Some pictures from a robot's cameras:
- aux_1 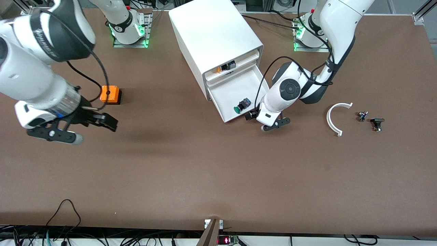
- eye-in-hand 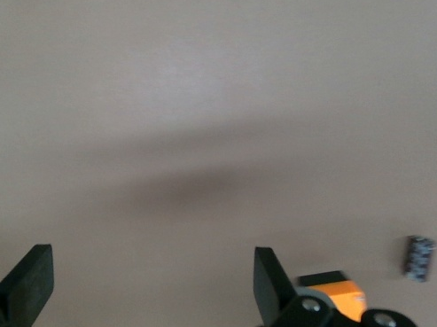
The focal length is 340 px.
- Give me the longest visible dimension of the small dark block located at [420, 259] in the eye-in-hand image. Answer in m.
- About 0.068 meters, I think.
